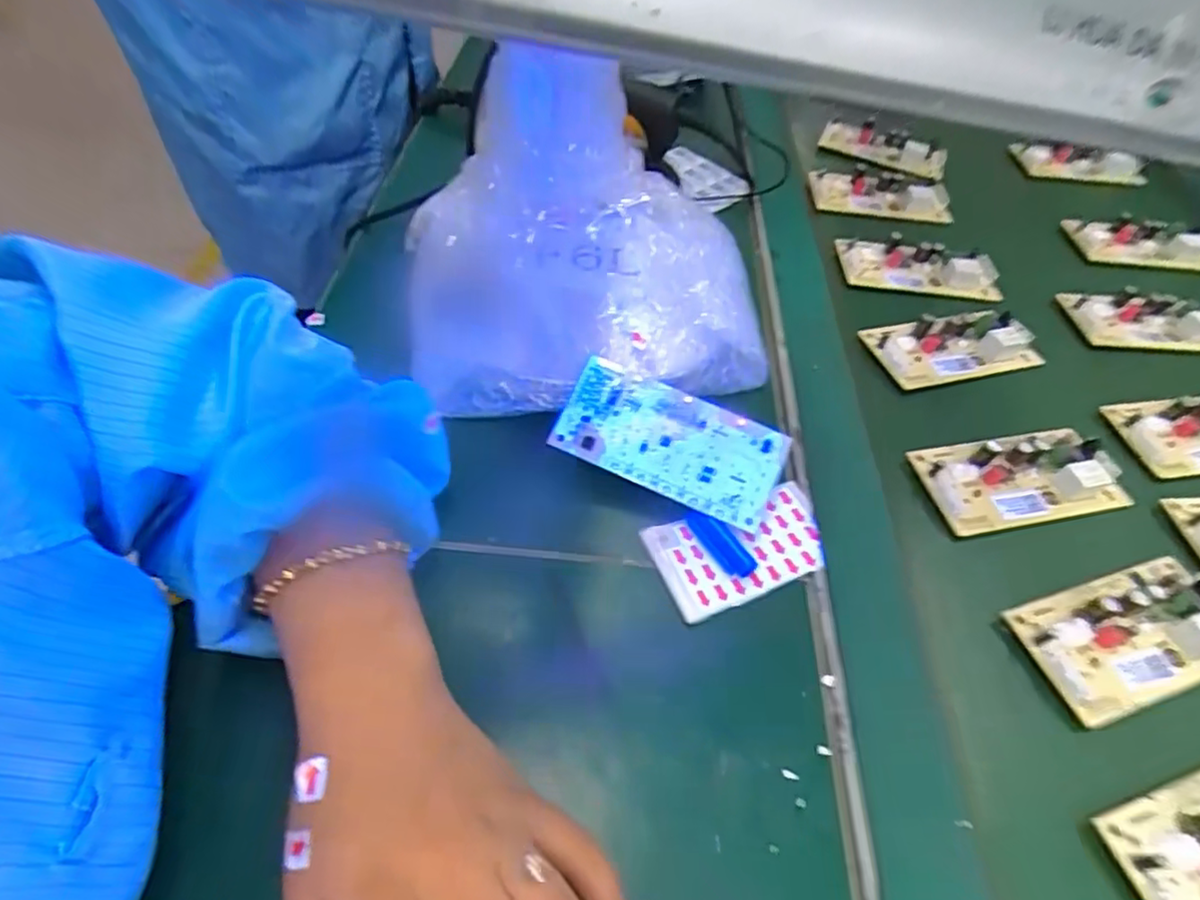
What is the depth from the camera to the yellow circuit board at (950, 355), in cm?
42.7
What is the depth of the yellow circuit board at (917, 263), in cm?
48.3
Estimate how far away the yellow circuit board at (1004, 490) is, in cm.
35.8
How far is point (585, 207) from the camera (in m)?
0.278
